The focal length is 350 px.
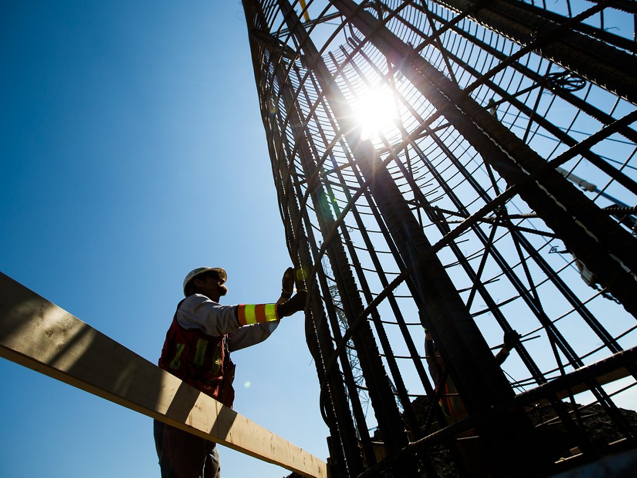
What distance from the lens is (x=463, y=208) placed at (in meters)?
8.07

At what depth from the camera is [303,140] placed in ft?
19.8

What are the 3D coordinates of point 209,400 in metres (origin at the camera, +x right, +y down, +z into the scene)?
(-0.86, 1.28, 2.79)

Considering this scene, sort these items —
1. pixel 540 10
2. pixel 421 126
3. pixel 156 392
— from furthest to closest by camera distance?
pixel 540 10 > pixel 421 126 > pixel 156 392

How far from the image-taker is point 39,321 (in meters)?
1.74

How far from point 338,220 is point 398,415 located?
2.03 m

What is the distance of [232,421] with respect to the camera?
3.02m

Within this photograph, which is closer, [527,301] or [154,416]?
[154,416]

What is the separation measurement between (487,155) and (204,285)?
3.78 metres

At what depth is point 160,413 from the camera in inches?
88.8

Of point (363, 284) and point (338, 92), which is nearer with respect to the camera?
point (363, 284)

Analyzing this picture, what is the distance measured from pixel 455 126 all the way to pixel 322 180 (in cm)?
217

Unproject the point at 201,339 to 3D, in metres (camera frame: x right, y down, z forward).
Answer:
(-1.18, 1.02, 3.59)

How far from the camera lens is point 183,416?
96.3 inches

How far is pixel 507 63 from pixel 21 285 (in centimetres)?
421

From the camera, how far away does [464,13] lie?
12.8 ft

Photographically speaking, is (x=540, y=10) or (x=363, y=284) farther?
(x=540, y=10)

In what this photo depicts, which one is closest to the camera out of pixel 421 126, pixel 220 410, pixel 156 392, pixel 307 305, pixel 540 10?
pixel 156 392

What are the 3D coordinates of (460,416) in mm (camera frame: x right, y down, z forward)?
(2155, 2678, 5169)

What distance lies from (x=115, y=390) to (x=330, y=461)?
156 inches

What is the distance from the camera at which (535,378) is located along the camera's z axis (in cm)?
433

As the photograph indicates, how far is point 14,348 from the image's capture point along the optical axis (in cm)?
162

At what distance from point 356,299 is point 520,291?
4.40 meters
